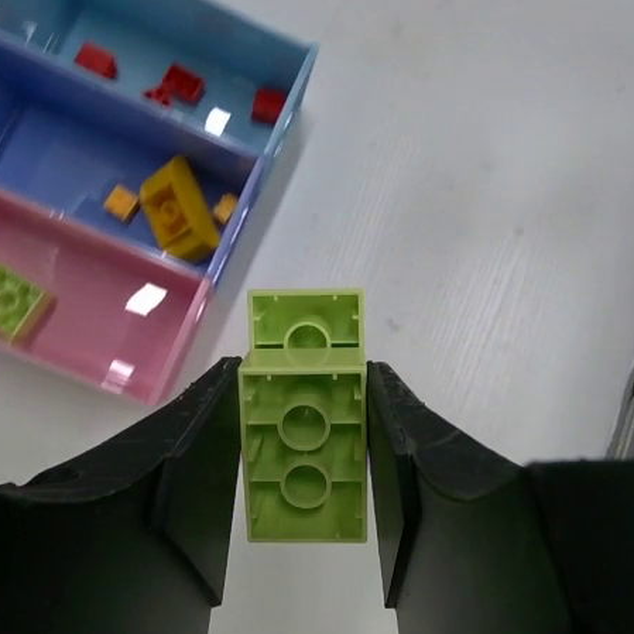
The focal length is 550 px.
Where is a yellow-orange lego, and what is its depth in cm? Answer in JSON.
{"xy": [174, 205], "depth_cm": 33.8}
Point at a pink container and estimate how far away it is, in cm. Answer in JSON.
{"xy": [117, 328], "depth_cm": 34.9}
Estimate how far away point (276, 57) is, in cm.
33.6
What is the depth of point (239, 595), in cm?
34.9
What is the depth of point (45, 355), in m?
0.340
